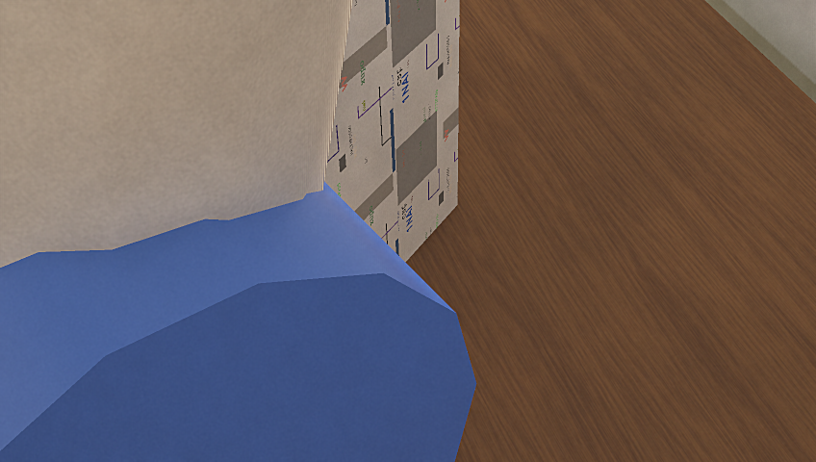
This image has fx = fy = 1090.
* **range to the surface at 29,320:** 15.4 centimetres
* **true distance the surface at 665,357 to the surface at 569,384:** 4.2 centimetres
* **3D distance between the surface at 438,100 and the surface at 675,452:** 16.5 centimetres
* **the surface at 438,100 depth (from camera):** 44.4 centimetres
* **real distance the surface at 56,317 to the surface at 29,320:** 0.5 centimetres
